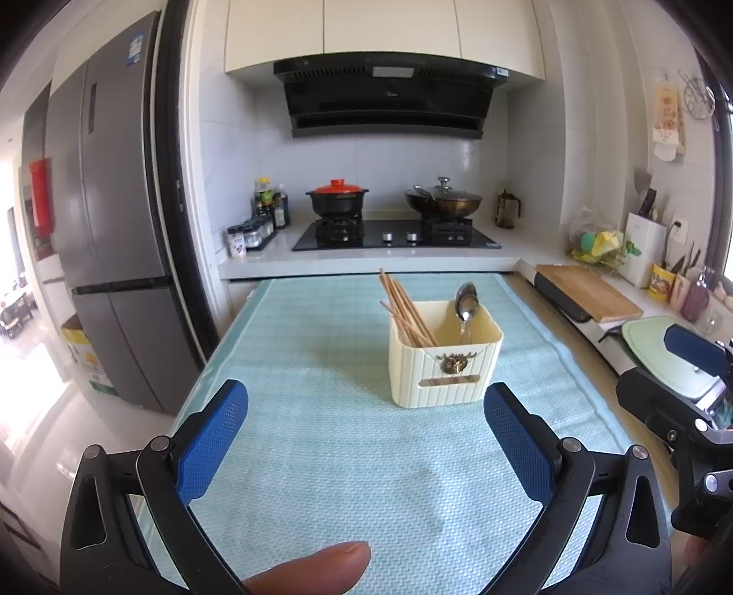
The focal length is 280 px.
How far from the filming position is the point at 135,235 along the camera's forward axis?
0.737 metres

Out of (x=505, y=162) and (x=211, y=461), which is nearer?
(x=211, y=461)

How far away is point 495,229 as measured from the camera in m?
1.187

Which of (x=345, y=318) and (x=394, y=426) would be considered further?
(x=345, y=318)

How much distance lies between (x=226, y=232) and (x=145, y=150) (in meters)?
0.443

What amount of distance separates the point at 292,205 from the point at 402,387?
1180 mm

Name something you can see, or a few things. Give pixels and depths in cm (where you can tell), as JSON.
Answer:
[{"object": "red lid", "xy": [338, 187], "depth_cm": 101.8}, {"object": "grey fridge", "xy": [110, 220]}, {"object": "black gas hob", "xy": [396, 235], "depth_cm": 106.5}, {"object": "black range hood", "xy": [387, 99], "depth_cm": 95.5}, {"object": "pale green cloth", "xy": [321, 458], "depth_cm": 34.8}, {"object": "glass lid", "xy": [452, 194]}]

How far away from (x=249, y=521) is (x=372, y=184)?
135.3 centimetres

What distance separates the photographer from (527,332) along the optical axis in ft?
1.910

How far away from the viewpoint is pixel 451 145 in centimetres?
118.7

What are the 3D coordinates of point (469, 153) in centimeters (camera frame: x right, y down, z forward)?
(52.4, -74.5, 119.9)

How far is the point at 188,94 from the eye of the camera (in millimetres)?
533

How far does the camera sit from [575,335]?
1.827 ft

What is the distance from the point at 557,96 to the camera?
0.668 meters

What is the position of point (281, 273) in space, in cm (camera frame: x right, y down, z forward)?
(-26.2, -9.7, 87.7)

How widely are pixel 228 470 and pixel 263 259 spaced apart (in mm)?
708

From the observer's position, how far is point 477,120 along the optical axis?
40.14 inches

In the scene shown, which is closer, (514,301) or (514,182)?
(514,301)
